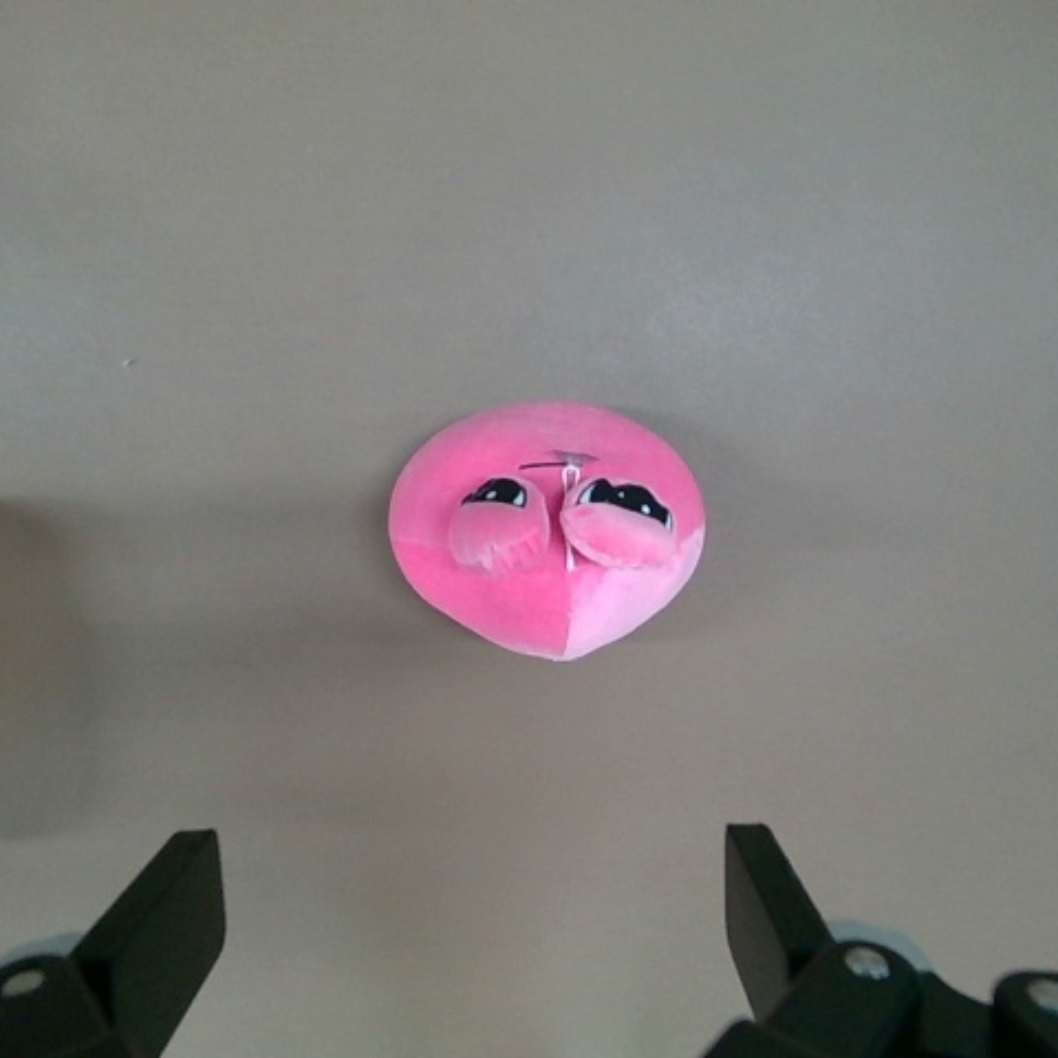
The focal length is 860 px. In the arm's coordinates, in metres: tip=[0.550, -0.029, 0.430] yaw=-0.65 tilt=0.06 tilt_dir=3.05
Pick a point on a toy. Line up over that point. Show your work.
Toy: at (549, 525)
Going straight down, the gripper lands at: (532, 568)
Error right in the image ≈ 0.009 m
Error up in the image ≈ 0.022 m
Image right, in the arm's axes = (cos(yaw), sin(yaw)) = (cos(-0.65), sin(-0.65)) = (0.796, -0.605)
Image up, in the arm's axes = (-sin(yaw), cos(yaw)) = (0.605, 0.796)
Move = error right · image right + error up · image up = 0.009 · (0.796, -0.605) + 0.022 · (0.605, 0.796) = (0.020, 0.012) m
Goal = tip + move = (0.550, -0.029) + (0.020, 0.012) = (0.570, -0.017) m
Distance to move = √(0.020² + 0.012²) = 0.023 m
Lined up to begin with (within 0.02 m)? 0.023 ≥ 0.02, so no
